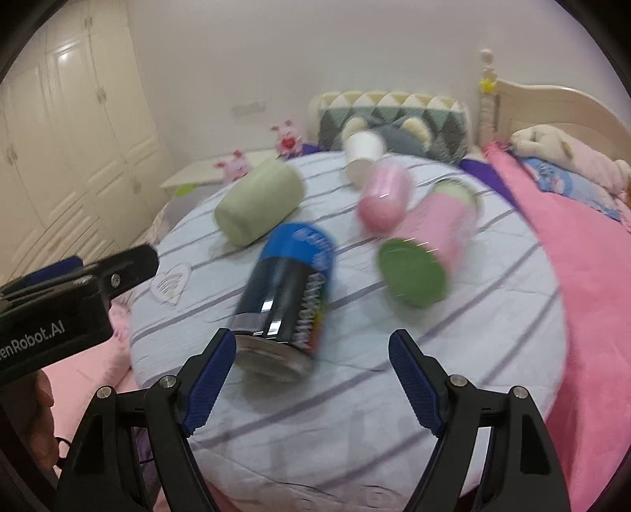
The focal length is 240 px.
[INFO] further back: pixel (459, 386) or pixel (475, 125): Pixel (475, 125).
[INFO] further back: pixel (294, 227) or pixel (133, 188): Pixel (133, 188).
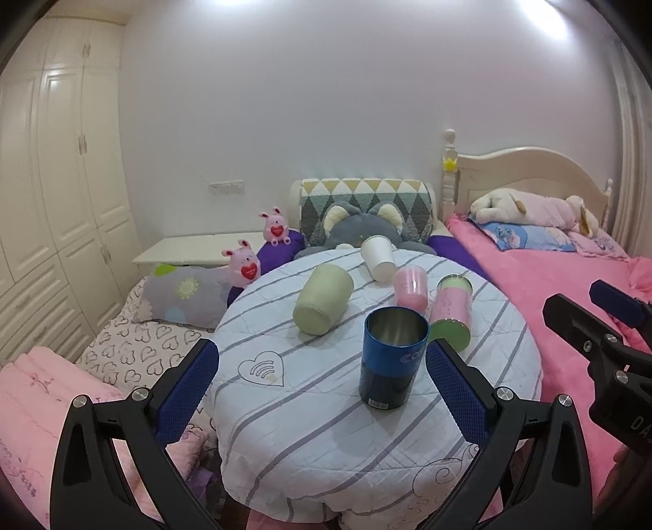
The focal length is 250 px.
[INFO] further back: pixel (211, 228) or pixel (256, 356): Pixel (211, 228).
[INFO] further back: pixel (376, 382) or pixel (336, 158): Pixel (336, 158).
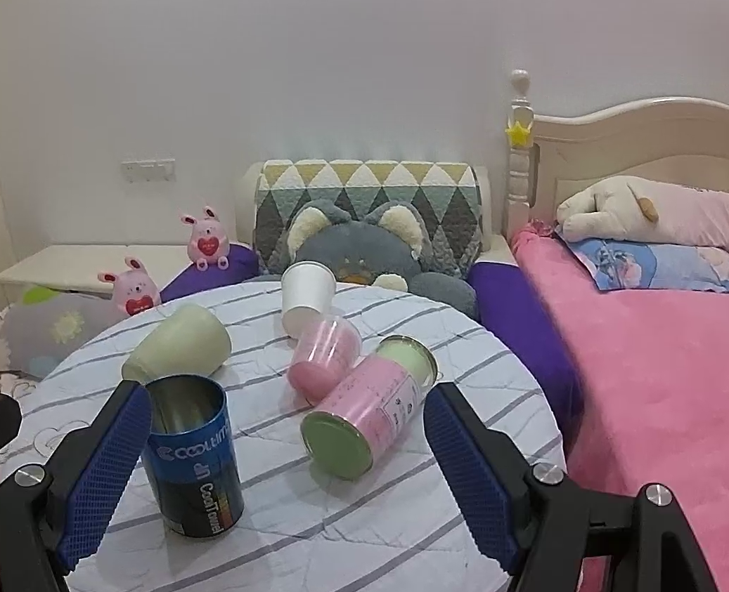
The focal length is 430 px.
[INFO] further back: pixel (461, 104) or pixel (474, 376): Pixel (461, 104).
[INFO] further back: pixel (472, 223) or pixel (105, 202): Pixel (105, 202).
